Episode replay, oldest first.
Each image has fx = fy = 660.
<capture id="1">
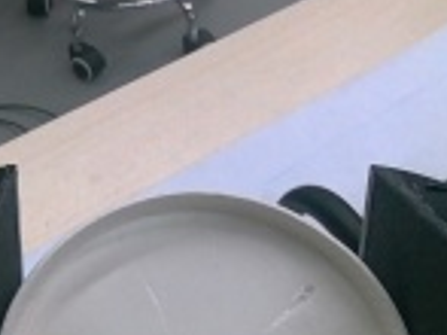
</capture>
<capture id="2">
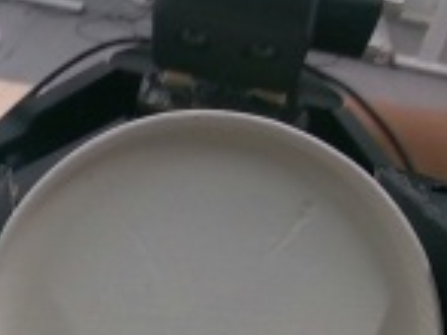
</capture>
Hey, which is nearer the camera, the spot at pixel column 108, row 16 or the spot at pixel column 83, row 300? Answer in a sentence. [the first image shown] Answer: Pretty sure it's the spot at pixel column 83, row 300.
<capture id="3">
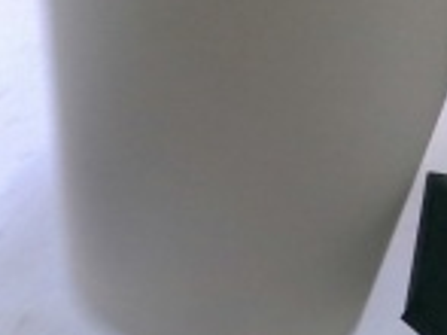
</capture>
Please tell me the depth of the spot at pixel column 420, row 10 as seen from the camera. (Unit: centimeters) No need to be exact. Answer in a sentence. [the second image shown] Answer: It's 328 centimeters away.
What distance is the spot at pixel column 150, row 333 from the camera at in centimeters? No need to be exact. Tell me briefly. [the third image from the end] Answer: 9 centimeters or so.
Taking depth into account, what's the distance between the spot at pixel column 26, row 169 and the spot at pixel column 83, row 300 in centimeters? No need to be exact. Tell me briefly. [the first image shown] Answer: Somewhere around 24 centimeters.
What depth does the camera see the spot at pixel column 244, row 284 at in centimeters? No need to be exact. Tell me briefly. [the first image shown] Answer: Roughly 9 centimeters from the viewpoint.
